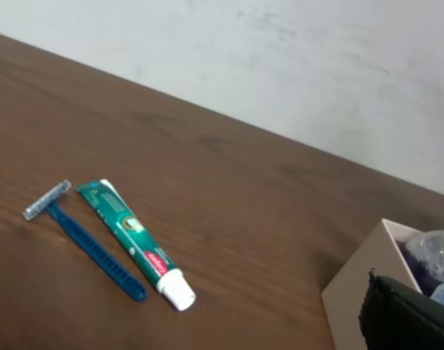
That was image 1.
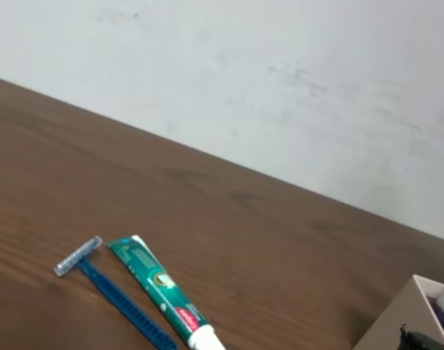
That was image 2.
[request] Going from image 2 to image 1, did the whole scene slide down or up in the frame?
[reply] up
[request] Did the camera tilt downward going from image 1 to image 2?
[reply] no
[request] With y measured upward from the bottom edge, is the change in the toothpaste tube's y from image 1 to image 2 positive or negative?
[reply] negative
